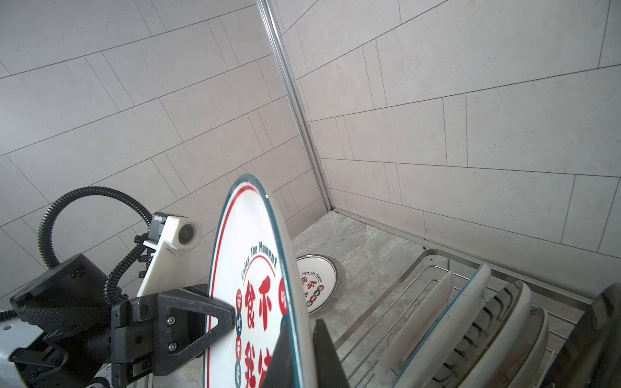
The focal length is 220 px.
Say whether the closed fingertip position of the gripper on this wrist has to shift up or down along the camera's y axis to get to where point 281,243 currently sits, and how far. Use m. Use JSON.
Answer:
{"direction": "up", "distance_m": 0.039}

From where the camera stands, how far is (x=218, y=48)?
2.082 feet

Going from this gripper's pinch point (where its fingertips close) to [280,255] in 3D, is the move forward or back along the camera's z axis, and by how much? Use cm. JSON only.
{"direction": "back", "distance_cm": 1.7}

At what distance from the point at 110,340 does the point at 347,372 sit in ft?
1.198

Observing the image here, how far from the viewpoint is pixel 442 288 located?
0.275 m

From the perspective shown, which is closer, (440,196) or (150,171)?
(440,196)

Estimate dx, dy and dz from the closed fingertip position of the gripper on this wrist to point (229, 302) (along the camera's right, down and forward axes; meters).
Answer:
(-0.062, 0.029, 0.105)

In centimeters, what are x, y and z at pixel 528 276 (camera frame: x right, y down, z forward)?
(45.7, 12.4, 43.2)

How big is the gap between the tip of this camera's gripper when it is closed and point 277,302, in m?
0.030

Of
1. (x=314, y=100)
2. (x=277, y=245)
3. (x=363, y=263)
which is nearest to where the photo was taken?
(x=277, y=245)

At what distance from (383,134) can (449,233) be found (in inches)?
11.06

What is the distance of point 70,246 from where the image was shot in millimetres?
565

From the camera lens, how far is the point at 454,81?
14.91 inches

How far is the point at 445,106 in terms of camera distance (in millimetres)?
408

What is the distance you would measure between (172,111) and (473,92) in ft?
2.295

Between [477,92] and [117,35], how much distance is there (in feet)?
2.581

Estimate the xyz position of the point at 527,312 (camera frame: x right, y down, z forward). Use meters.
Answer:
(0.210, 0.088, 0.199)

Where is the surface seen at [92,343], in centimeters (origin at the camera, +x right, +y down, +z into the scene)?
(-21.8, 13.2, 22.9)

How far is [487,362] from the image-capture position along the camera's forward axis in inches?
7.23

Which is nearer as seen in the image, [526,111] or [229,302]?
[229,302]

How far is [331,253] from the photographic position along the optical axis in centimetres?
66.8

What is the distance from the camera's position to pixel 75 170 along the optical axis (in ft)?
1.781

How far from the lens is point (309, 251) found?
28.36 inches

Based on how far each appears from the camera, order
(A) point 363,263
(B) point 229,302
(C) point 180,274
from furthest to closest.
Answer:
(A) point 363,263 → (C) point 180,274 → (B) point 229,302

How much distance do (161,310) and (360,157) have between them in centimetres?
59.8

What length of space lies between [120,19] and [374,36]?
23.65 inches

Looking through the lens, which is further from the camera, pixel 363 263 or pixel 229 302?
pixel 363 263
